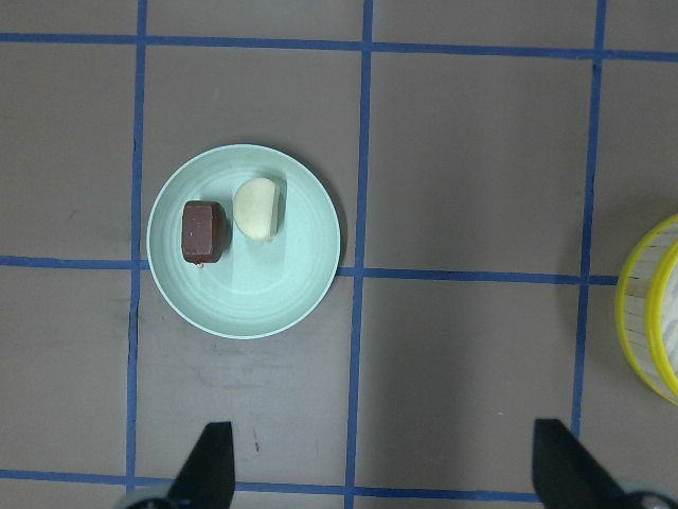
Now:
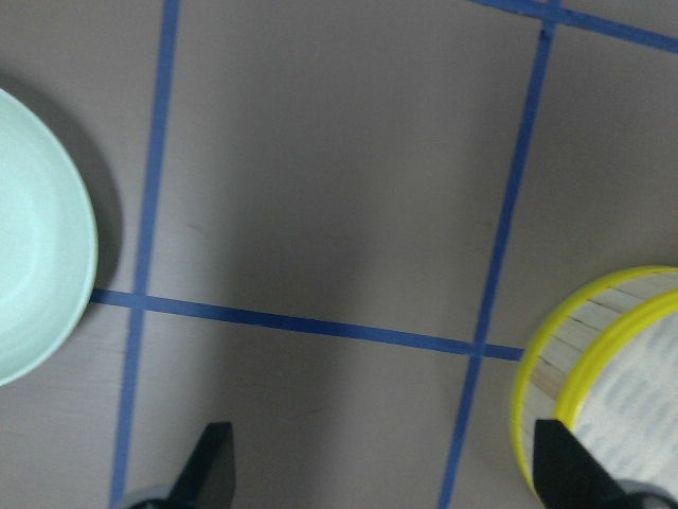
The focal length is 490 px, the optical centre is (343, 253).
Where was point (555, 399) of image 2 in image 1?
[645, 297]
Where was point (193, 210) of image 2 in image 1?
[387, 210]
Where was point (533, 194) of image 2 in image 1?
[605, 170]
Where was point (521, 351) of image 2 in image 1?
[617, 277]
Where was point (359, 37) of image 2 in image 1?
[476, 90]
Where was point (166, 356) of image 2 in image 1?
[379, 305]
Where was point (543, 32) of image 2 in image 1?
[595, 66]
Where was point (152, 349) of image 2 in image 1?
[370, 301]
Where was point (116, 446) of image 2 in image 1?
[352, 368]
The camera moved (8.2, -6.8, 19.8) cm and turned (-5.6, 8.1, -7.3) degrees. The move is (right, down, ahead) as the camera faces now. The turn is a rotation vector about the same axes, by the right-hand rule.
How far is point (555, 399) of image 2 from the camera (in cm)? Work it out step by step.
In image 1: (645, 297)
Lens distortion: small
Without the rotation = (645, 297) rotated by (5.6, -8.1, 7.3) degrees = (551, 278)
Parallax in y = 278 − 399 = -121 px
Pixels from centre = 278 − 253 = 25 px
Depth = (focal length × move down − pixels from centre × move ahead) ÷ parallax = (490 × (-6.8) − 25 × 19.8) ÷ (-121) = (-3332 − 495) ÷ (-121) = -3827 ÷ (-121) = 31.6 cm
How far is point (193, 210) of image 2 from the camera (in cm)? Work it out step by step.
In image 1: (387, 210)
Lens distortion: small
Without the rotation = (387, 210) rotated by (5.6, -8.1, 7.3) degrees = (326, 163)
Parallax in x = 326 − 193 = 133 px
Pixels from centre = 326 − 343 = -17 px
Depth = (focal length × move right − pixels from centre × move ahead) ÷ parallax = (490 × 8.2 − (-17) × 19.8) ÷ 133 = (4018 − (-336.6)) ÷ 133 = 4354.6 ÷ 133 = 32.7 cm
